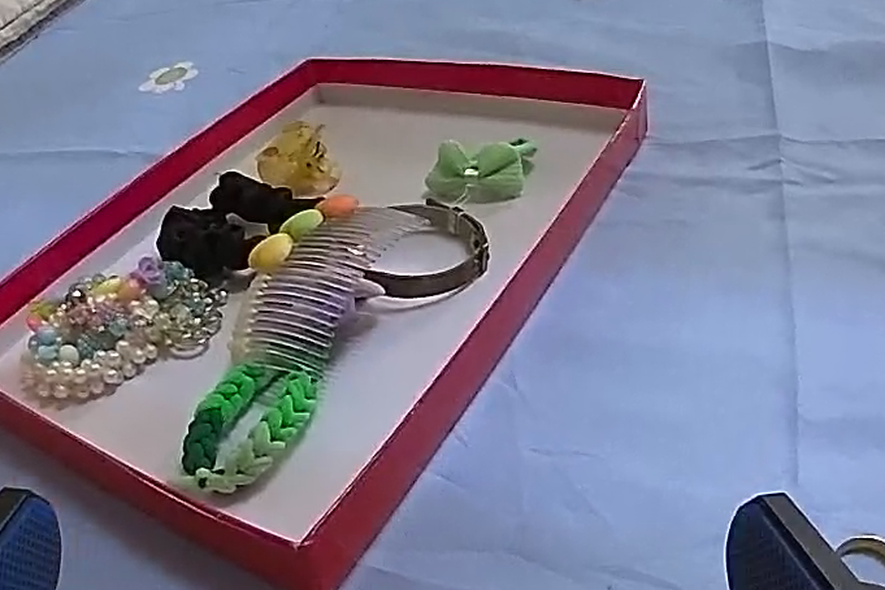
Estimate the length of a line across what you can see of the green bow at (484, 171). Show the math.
Actual size ≈ 4.6 cm
Edge pixels: (428, 173), (528, 170)
Apparent size = sqrt((528 - 428)^2 + (173 - 170)^2) = 100 px
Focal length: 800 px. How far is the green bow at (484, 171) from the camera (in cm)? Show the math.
Depth = focal length * actual size / apparent size = 800 * 4.6 / 100 = 36.8 cm
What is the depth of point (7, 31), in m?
0.734
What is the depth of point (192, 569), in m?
0.221
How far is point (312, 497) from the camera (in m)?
0.238
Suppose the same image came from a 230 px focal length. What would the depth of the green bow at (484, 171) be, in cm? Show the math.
Depth = focal length * actual size / apparent size = 230 * 4.6 / 100 = 10.6 cm
